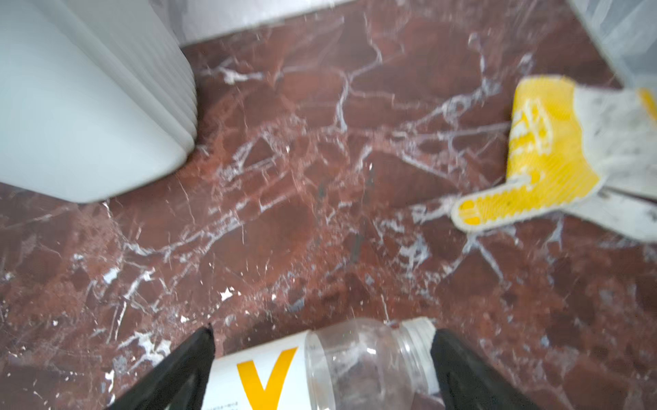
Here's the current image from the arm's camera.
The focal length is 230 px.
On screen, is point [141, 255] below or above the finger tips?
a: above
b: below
a
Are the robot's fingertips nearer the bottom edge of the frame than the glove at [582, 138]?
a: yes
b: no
a
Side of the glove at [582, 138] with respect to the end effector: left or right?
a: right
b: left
a
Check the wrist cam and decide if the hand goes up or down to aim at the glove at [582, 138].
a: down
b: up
b
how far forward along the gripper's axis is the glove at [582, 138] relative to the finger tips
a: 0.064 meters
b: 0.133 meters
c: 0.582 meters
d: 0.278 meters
b
